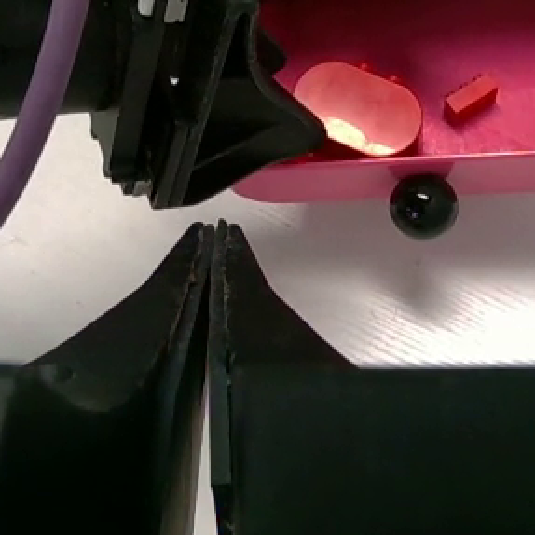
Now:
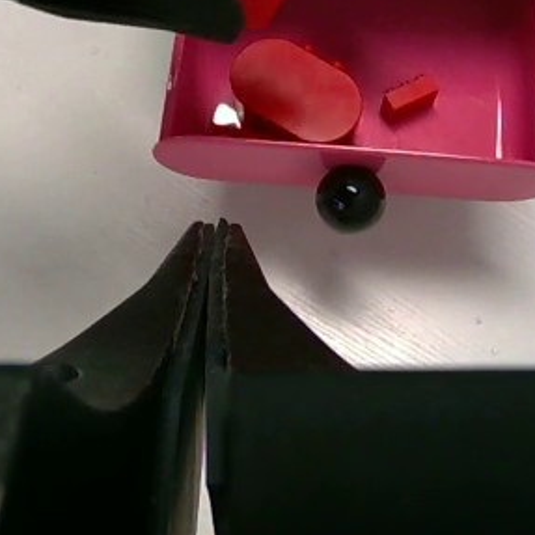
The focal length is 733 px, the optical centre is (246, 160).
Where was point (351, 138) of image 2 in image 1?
[416, 147]
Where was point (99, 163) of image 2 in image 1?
hidden
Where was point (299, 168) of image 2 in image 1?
[369, 183]
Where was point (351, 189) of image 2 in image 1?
[422, 196]
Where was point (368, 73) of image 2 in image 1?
[425, 82]
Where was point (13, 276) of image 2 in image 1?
hidden
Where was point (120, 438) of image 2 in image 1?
on the gripper
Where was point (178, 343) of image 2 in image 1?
on the gripper
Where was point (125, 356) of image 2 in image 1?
on the gripper
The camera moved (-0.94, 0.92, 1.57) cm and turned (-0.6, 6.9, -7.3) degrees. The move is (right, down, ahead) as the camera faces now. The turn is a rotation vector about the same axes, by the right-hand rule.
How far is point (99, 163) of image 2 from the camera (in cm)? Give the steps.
Match in image 1: hidden, so can't triangulate
Depth by eye ≈ 42.8 cm
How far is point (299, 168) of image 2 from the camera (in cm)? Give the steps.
Match in image 1: (369, 183)
Lens distortion: small
With the camera's turn undone = (369, 183) rotated by (0.6, -6.9, 7.3) degrees = (276, 185)
Shift in x = 276 − 299 = -23 px
Pixels from centre = 276 − 246 = 30 px
Depth = (focal length × move right − pixels from centre × move ahead) ÷ shift = (733 × (-0.94) − 30 × 1.57) ÷ (-23) = (-689.02 − 47.1) ÷ (-23) = -736.12 ÷ (-23) = 32.0 cm
